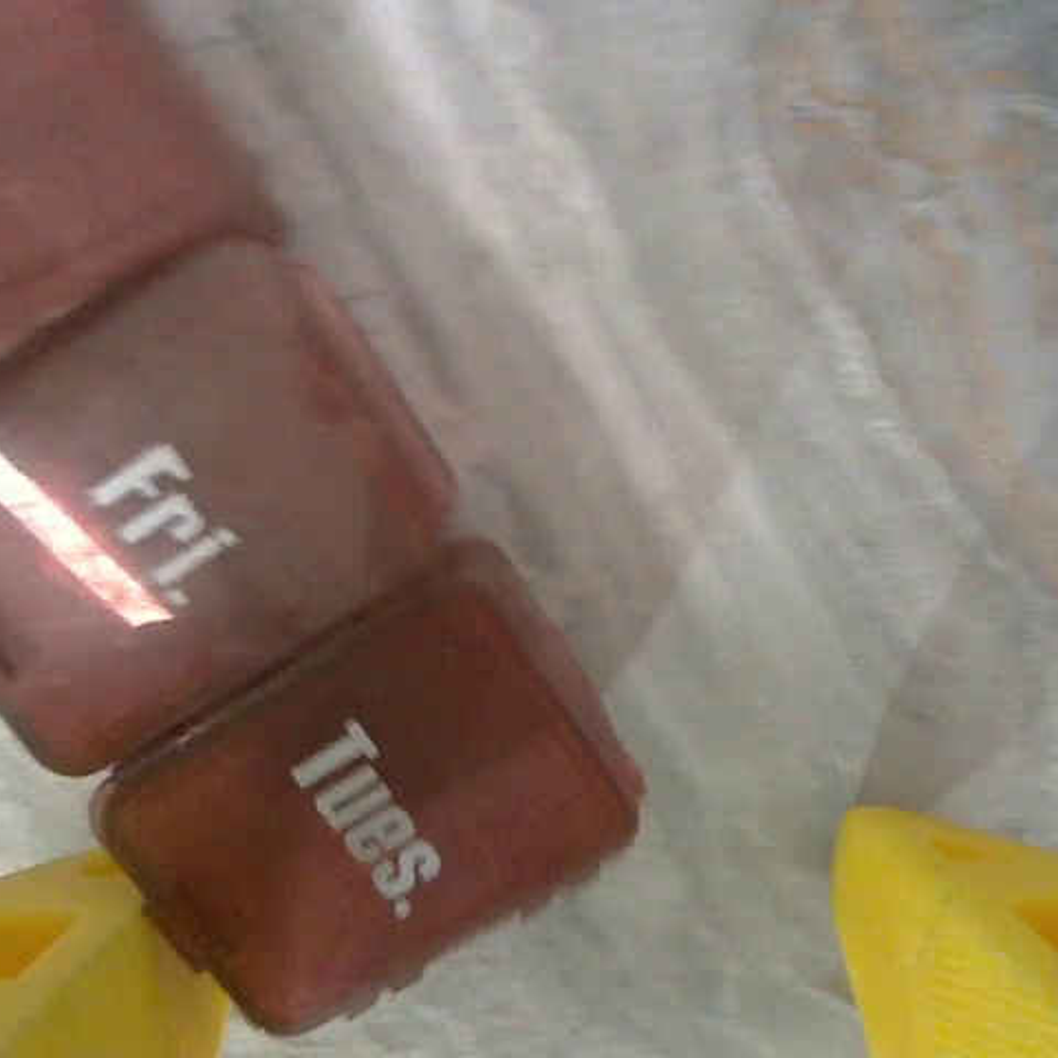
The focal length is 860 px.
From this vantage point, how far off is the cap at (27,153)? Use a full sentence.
In camera coordinates, the cap at (27,153) has a depth of 57 mm.

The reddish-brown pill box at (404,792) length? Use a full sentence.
The object referred to as the reddish-brown pill box at (404,792) is roughly 41 mm long.

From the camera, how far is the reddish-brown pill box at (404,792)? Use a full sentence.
The estimated depth of the reddish-brown pill box at (404,792) from the camera is 68 mm.

